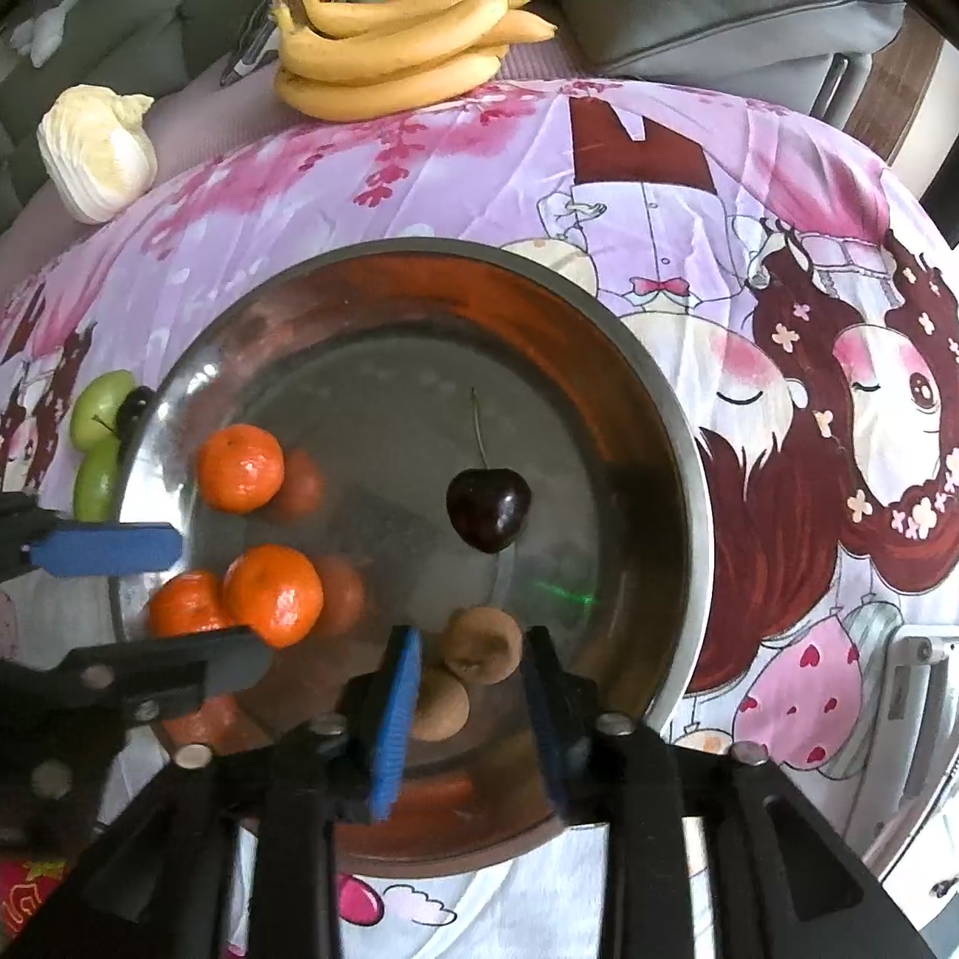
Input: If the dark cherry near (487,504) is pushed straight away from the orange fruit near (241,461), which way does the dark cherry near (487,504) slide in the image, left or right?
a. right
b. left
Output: a
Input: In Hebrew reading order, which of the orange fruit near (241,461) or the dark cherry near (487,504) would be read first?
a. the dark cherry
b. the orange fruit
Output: a
